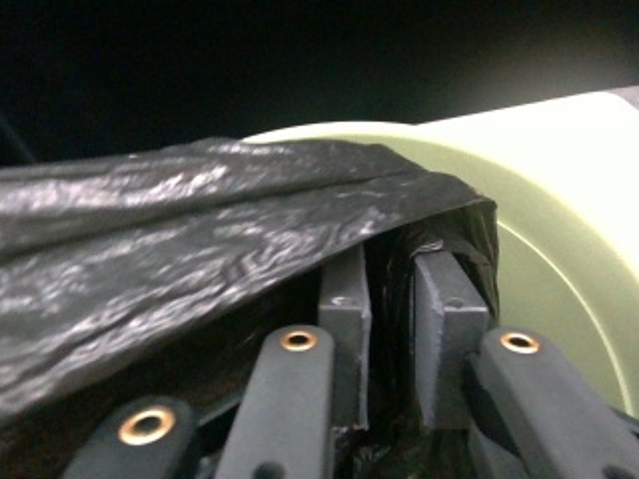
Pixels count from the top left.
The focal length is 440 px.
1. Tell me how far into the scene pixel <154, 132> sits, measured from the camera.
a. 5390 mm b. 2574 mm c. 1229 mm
c. 1229 mm
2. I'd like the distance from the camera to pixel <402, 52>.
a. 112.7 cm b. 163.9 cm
a. 112.7 cm
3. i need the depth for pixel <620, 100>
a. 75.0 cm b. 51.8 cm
b. 51.8 cm
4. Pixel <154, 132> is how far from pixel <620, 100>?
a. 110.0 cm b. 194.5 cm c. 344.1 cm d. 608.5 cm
a. 110.0 cm
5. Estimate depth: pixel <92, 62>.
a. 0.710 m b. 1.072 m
b. 1.072 m
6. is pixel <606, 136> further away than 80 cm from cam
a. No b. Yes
a. No
